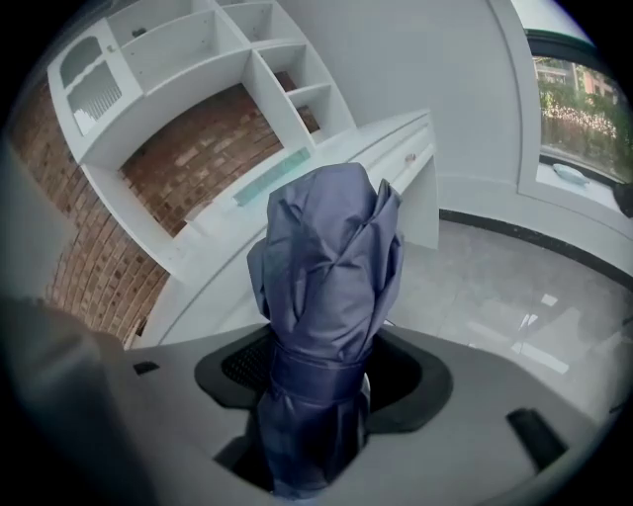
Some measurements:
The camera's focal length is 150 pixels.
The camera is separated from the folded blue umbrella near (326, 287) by 0.07 metres.
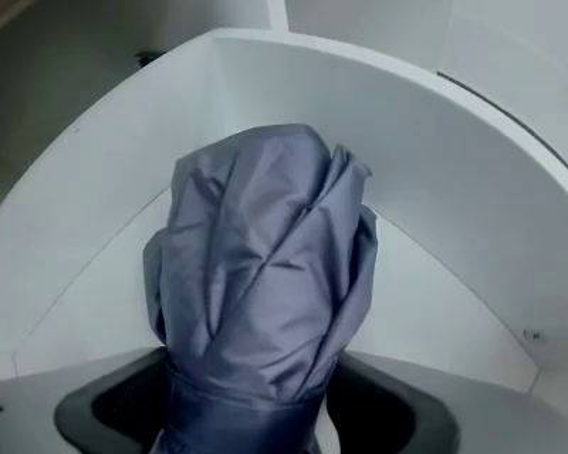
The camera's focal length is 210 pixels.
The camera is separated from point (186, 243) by 0.07 metres.
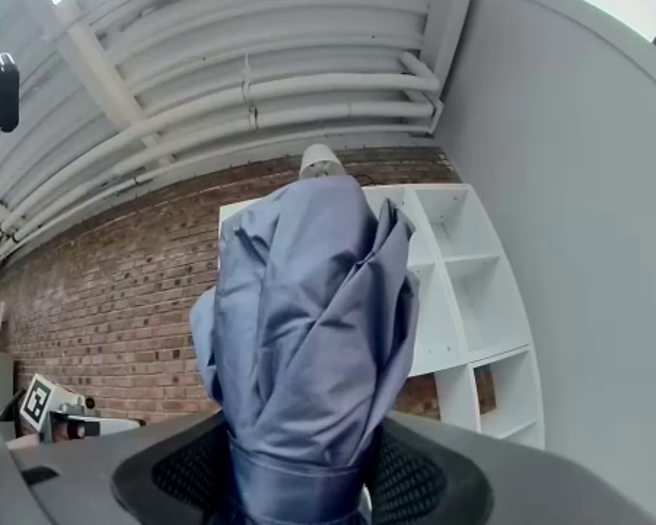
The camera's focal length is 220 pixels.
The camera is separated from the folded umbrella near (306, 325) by 0.06 metres.
